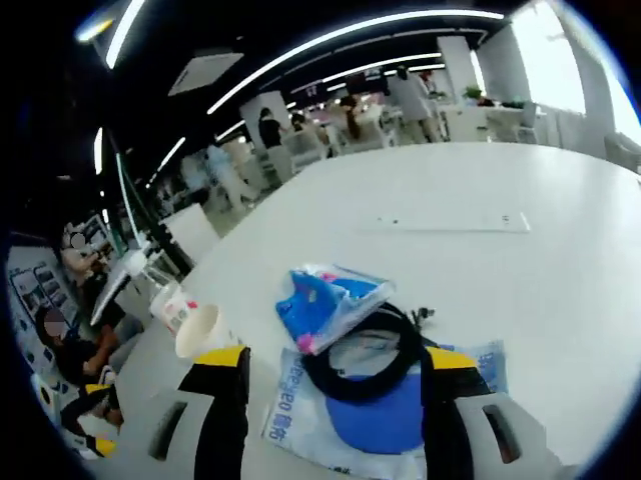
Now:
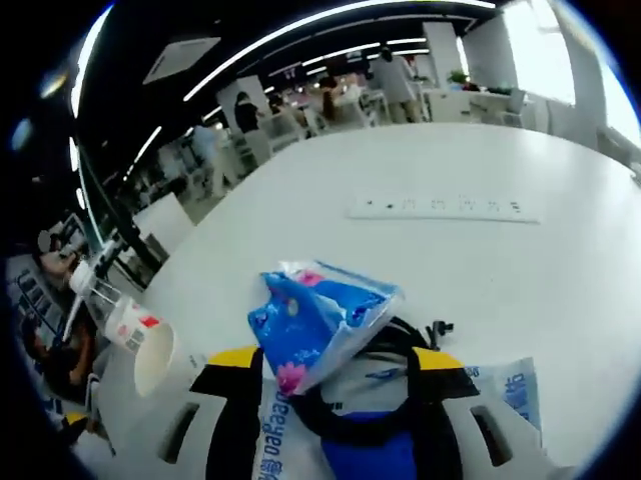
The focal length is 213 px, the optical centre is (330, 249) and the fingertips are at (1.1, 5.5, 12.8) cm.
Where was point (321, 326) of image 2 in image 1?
[331, 305]
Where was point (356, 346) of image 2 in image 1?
[356, 318]
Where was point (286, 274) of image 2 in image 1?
[309, 273]
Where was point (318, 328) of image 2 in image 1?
[331, 308]
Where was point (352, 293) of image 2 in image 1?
[358, 286]
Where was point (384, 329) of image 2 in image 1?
[379, 312]
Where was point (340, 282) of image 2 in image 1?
[350, 279]
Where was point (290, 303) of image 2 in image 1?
[311, 293]
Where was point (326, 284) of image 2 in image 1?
[339, 281]
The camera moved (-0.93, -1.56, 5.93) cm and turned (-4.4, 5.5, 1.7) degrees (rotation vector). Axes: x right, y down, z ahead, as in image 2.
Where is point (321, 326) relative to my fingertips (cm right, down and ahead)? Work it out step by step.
Match in image 1: (331, 305)
Lens distortion: small
Corrected for the turn = (331, 305) rotated by (4.4, -5.5, -1.7) degrees = (312, 288)
Parallax in y = 288 − 326 = -38 px
Pixels from centre = 288 − 249 = 39 px
Depth = (focal length × move down − pixels from centre × move ahead) ÷ parallax = (213 × (-1.56) − 39 × 5.93) ÷ (-38) = (-332.28 − 231.27) ÷ (-38) = -563.55 ÷ (-38) = 14.8 cm
Right of the camera ≈ -0.7 cm
Down from the camera ≈ 5.6 cm
From the fingertips = (right, down, depth) − fingertips = (-0.7, 5.6, 14.8) − (1.1, 5.5, 12.8) = (-1.8, 0.1, 2.0) cm
Between the fingers? no
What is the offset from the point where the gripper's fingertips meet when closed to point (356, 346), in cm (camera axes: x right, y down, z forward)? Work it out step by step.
Match in image 1: (356, 318)
Lens distortion: small
Corrected for the turn = (356, 318) rotated by (4.4, -5.5, -1.7) degrees = (337, 299)
Parallax in y = 299 − 346 = -47 px
Pixels from centre = 299 − 249 = 50 px
Depth = (focal length × move down − pixels from centre × move ahead) ÷ parallax = (213 × (-1.56) − 50 × 5.93) ÷ (-47) = (-332.28 − 296.5) ÷ (-47) = -628.78 ÷ (-47) = 13.4 cm
Right of the camera ≈ 1.7 cm
Down from the camera ≈ 6.6 cm
From the fingertips = (right, down, depth) − fingertips = (1.7, 6.6, 13.4) − (1.1, 5.5, 12.8) = (0.6, 1.1, 0.6) cm
Between the fingers? maybe
